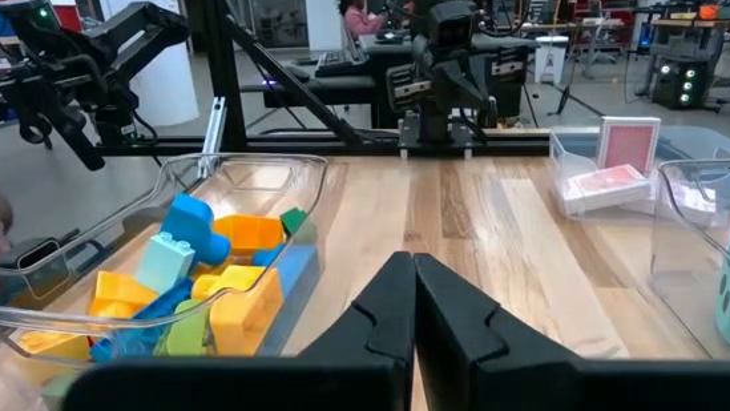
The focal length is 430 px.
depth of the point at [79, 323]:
23.5 centimetres.
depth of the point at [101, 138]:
83.5 centimetres.
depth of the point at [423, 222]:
52.0 centimetres.
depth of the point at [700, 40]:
415.0 centimetres.
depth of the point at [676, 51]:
427.0 centimetres.
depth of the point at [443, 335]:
7.4 centimetres.
